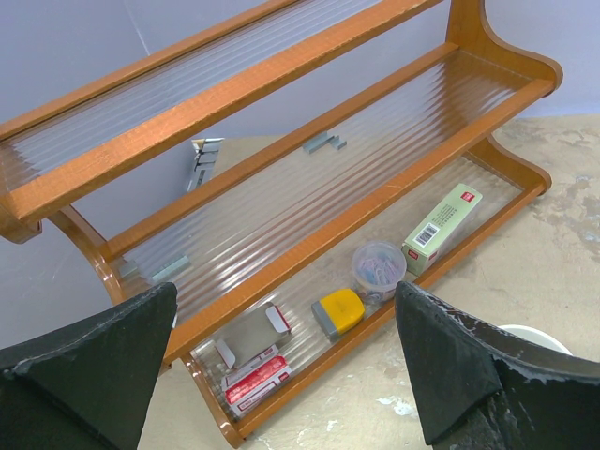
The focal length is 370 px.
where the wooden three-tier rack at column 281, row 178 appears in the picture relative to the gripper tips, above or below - Above.
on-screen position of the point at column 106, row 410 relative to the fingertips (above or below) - Below.
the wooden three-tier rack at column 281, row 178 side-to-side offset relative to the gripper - Left by 1.4 centimetres.
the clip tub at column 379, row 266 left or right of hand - Right.
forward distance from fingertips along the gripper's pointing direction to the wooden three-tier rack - 20.4 centimetres.
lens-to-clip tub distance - 41.5 centimetres.
